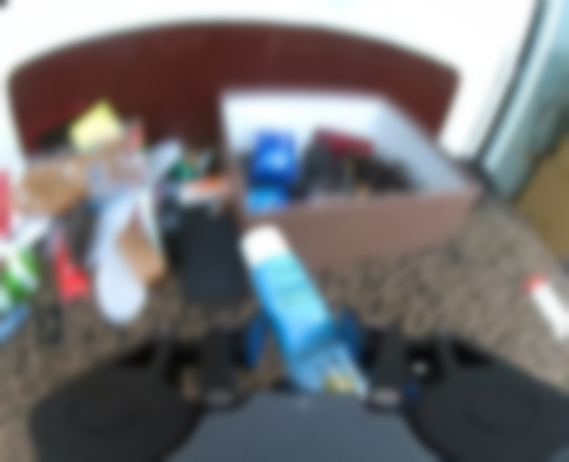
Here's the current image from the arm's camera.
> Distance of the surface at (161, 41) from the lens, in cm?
around 30.7 centimeters
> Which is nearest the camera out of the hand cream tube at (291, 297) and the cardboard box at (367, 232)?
the hand cream tube
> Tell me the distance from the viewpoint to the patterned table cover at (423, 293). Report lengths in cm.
around 31.9 centimeters
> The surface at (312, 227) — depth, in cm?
around 25.6 centimeters
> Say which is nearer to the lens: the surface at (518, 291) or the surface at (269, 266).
the surface at (269, 266)
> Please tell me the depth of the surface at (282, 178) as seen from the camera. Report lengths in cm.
around 36.6 centimeters
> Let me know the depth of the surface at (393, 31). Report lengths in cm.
around 40.3 centimeters
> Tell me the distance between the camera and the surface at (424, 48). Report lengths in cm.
around 43.9 centimeters
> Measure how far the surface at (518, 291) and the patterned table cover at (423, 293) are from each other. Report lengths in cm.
around 20.6 centimeters
